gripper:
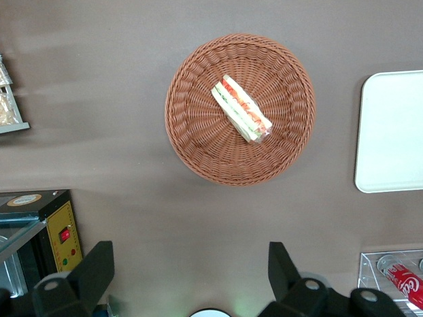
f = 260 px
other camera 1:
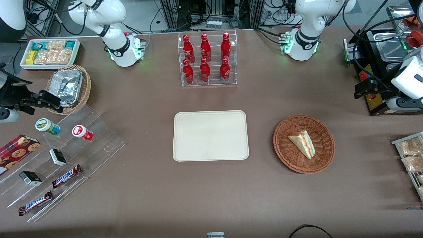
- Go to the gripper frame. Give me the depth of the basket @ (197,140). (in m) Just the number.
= 0.573
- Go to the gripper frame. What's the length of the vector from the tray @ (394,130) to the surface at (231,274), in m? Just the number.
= 0.516
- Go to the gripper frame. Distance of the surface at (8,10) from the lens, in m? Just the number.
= 0.523
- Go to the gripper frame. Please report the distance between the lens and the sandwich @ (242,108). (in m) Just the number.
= 0.477
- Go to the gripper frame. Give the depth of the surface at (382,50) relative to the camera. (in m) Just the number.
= 0.539
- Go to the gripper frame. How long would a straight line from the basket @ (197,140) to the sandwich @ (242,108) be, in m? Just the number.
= 0.140
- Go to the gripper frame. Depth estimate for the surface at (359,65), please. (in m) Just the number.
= 0.546
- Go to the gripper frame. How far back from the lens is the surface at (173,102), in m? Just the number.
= 0.517
